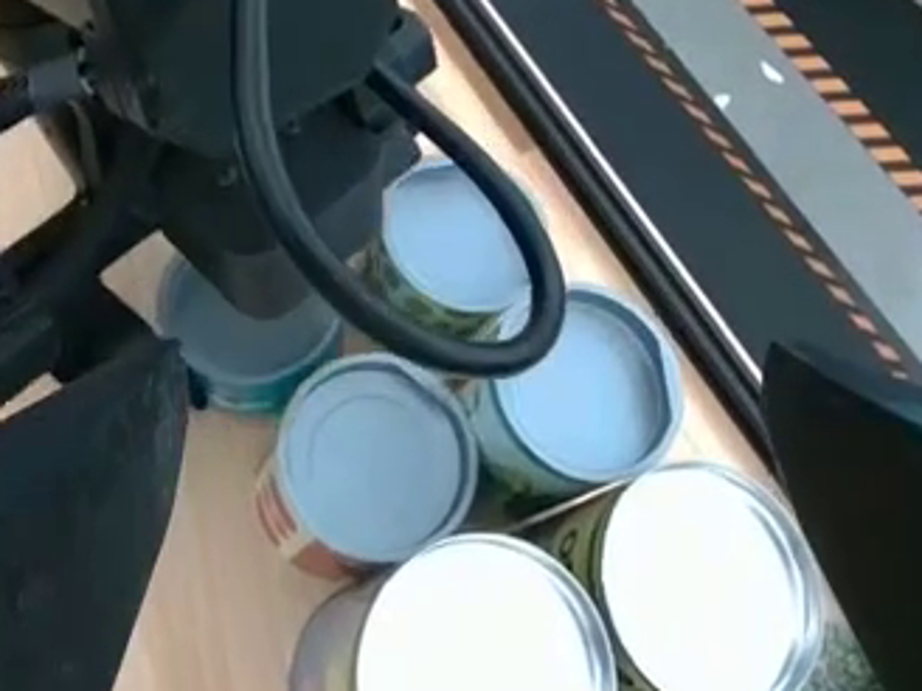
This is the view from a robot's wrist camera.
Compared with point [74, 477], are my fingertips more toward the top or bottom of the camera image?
Top.
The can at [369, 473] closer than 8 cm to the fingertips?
No.
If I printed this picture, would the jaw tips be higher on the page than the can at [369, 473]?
Yes.
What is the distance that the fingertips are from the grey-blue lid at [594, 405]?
18.6 cm.
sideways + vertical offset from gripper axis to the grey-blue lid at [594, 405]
Right 4.9 cm / down 9.9 cm.
